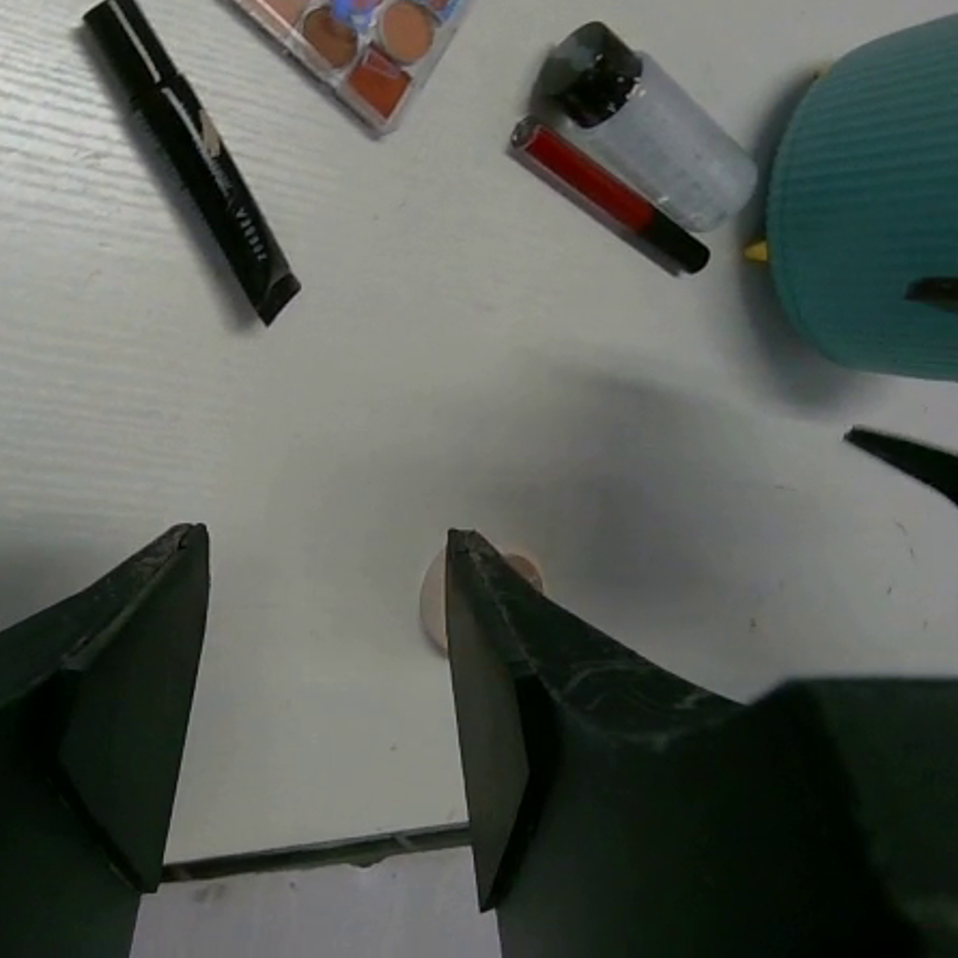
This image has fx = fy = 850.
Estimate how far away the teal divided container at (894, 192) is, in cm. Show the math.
True span ≈ 13.4 cm
Edges: (913, 29), (913, 375)
Apparent span = 375 - 29 = 346 px
Distance from the camera = focal length × true span / apparent span = 850 × 13.4 / 346 = 32.9 cm
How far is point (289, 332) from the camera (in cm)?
27.9
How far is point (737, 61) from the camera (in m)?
0.35
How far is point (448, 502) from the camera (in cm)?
32.1
